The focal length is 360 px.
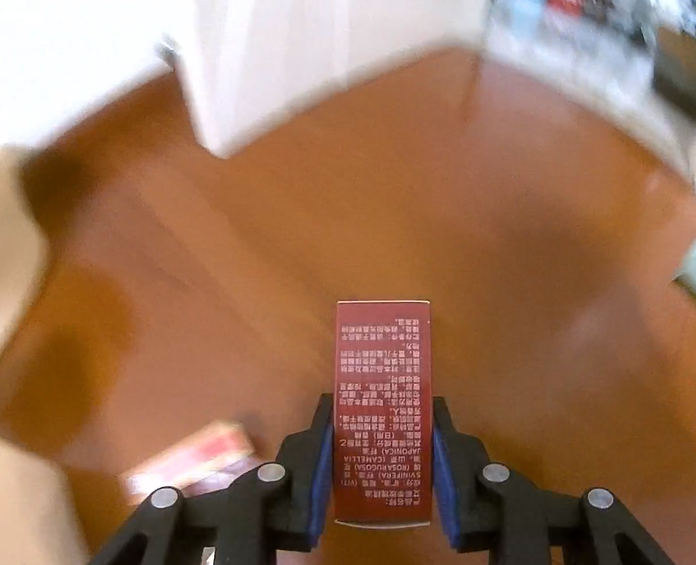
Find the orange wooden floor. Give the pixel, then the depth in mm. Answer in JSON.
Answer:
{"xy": [521, 271], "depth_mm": 378}

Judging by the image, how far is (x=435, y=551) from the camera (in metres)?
0.216

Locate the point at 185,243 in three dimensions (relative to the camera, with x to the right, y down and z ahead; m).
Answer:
(-0.195, -0.050, 0.394)

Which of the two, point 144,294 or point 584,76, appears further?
point 584,76

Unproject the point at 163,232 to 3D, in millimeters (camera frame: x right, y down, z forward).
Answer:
(-234, -67, 404)

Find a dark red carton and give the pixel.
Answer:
[382, 352]

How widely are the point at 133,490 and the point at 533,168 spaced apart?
673 mm

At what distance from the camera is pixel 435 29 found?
745mm

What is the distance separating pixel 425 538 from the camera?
0.731ft

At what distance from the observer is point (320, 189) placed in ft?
1.460

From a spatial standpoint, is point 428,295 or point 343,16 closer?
point 428,295

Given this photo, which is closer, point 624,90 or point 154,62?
point 154,62

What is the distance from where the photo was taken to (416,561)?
211 mm

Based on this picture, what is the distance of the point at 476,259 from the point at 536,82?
72.9cm

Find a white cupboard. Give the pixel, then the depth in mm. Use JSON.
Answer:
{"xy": [290, 41], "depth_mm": 447}

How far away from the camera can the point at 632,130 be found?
669 mm

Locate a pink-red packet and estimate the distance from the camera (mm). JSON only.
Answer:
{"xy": [192, 459], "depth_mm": 254}

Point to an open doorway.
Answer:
(636, 1)

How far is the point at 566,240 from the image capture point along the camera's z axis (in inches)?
16.22

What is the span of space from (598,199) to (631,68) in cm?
171.8

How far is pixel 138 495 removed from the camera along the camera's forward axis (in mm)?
232

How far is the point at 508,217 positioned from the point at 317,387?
324 millimetres
